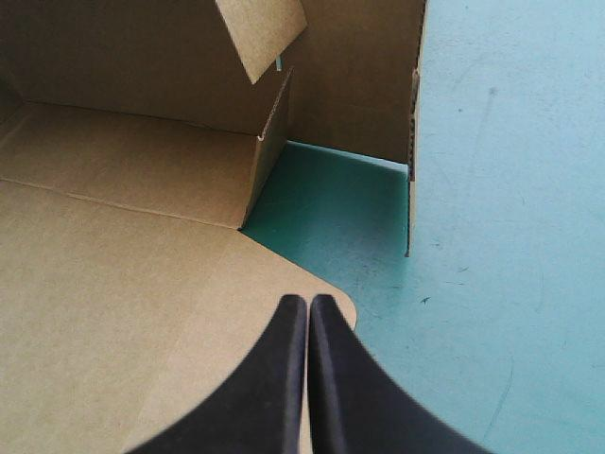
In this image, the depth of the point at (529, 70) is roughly forty-two centimetres.
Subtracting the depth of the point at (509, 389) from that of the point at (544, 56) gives eighteen centimetres.
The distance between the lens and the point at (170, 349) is twenty-seven centimetres.
